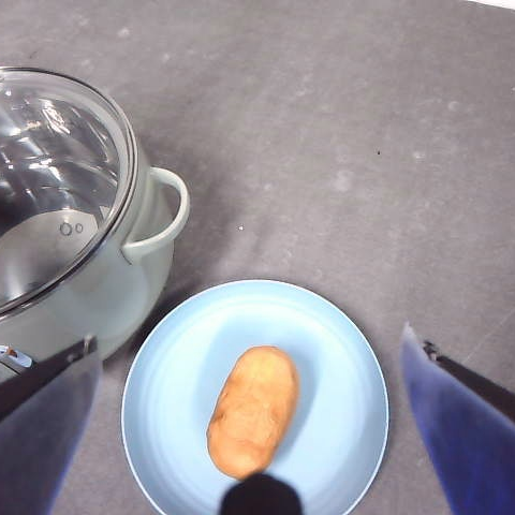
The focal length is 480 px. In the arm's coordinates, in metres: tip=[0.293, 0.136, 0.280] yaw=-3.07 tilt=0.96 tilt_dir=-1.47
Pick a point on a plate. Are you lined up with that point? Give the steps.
Plate: at (332, 343)
Going straight down, the gripper lands at: (261, 494)
Offset right in the image ≈ 0.058 m
Offset up in the image ≈ 0.110 m
Image right, in the arm's axes = (cos(yaw), sin(yaw)) = (cos(-3.07), sin(-3.07)) = (-0.997, -0.072)
Image up, in the arm's axes = (-sin(yaw), cos(yaw)) = (0.072, -0.997)
Move = offset right · image right + offset up · image up = 0.058 · (-0.997, -0.072) + 0.110 · (0.072, -0.997) = (-0.050, -0.114) m
Goal = tip + move = (0.293, 0.136) + (-0.050, -0.114) = (0.243, 0.022) m
Distance to move = √((-0.050)² + (-0.114)²) = 0.124 m
Lined up (within 0.02 m)? 0.124 ≥ 0.02, so no
